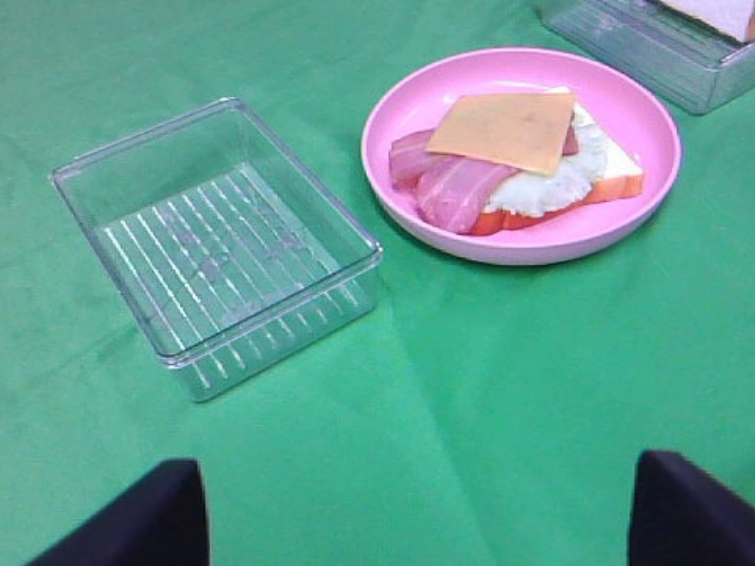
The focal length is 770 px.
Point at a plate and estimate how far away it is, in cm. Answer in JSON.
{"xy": [625, 108], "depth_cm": 55.3}
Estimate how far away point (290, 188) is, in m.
0.51
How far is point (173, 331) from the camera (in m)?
0.46
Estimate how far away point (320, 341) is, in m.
0.45
